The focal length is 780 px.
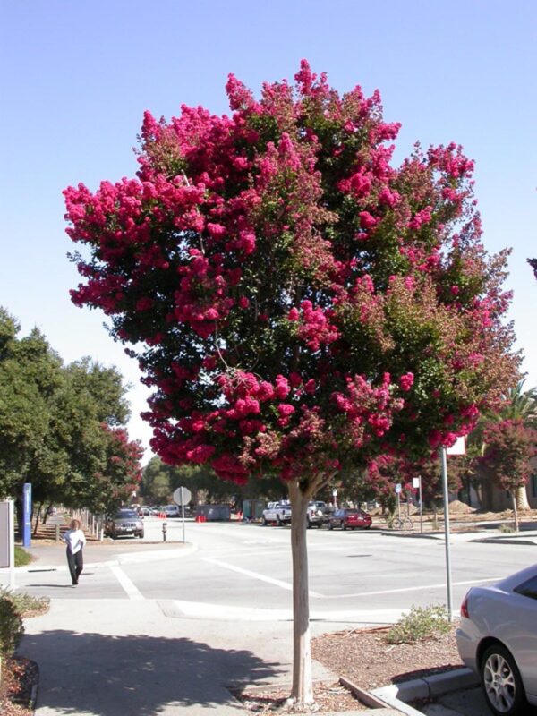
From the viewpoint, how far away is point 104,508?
40.6 meters

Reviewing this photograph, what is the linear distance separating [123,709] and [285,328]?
3601 millimetres

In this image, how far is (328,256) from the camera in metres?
6.52

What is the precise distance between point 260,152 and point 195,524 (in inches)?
2683

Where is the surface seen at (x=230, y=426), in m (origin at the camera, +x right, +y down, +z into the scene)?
(-0.30, 0.55, 6.25)

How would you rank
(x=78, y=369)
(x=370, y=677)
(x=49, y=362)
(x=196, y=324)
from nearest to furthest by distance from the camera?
(x=196, y=324), (x=370, y=677), (x=49, y=362), (x=78, y=369)

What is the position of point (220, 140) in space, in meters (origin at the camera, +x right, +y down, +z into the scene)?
(-0.43, -1.96, 7.00)

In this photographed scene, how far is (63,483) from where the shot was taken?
1369 inches

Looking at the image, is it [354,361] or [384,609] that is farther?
[384,609]

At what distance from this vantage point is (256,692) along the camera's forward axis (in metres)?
7.36

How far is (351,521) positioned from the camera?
4609cm

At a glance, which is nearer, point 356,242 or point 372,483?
point 356,242

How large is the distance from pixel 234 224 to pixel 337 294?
105 cm

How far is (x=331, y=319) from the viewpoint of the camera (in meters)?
6.49

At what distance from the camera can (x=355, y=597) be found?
48.4ft

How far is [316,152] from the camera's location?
7.16 metres

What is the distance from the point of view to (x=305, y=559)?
7.09m

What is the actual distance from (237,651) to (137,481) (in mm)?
36623

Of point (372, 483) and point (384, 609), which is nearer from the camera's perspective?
point (384, 609)

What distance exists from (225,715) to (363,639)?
319 centimetres

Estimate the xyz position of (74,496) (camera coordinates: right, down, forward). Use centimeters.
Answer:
(-903, 644, 3634)

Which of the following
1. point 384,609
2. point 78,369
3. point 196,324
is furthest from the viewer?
point 78,369

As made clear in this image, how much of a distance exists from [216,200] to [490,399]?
3.00 m
